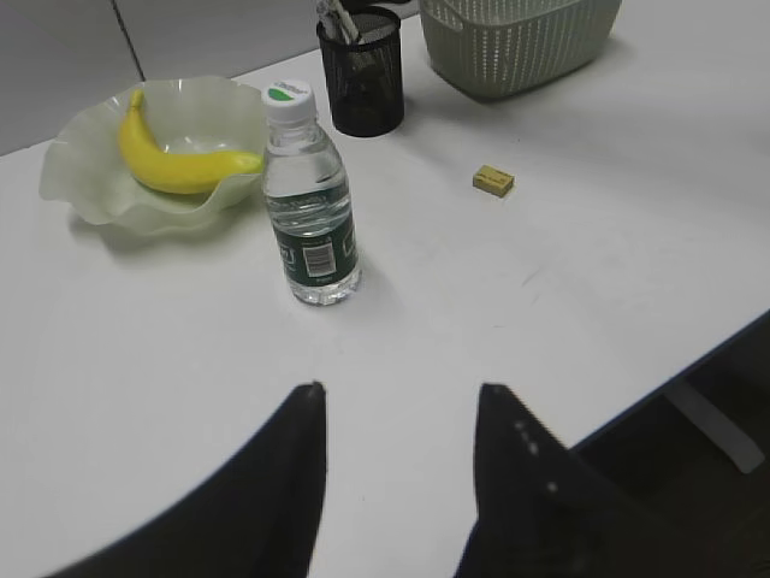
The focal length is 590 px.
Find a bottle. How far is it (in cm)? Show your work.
Pixel: (306, 192)
Edges: (265, 198), (347, 186)
Apparent span = √((347 - 265)² + (198 - 186)²) = 83 px
Physical span ≈ 5.3 cm
Depth = focal length · physical span / apparent span = 590 · 5.3 / 83 = 37.7 cm
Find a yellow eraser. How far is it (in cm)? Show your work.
Pixel: (490, 180)
Edges: (476, 173), (510, 188)
Apparent span = √((510 - 476)² + (188 - 173)²) = 37 px
Physical span ≈ 3.4 cm
Depth = focal length · physical span / apparent span = 590 · 3.4 / 37 = 54.2 cm
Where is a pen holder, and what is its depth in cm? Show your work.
Pixel: (365, 84)
Edges: (326, 79), (401, 66)
Apparent span = √((401 - 326)² + (79 - 66)²) = 76 px
Physical span ≈ 7.3 cm
Depth = focal length · physical span / apparent span = 590 · 7.3 / 76 = 56.7 cm
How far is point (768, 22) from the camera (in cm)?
70.2
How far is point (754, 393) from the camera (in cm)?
111.5
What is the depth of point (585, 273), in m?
0.458
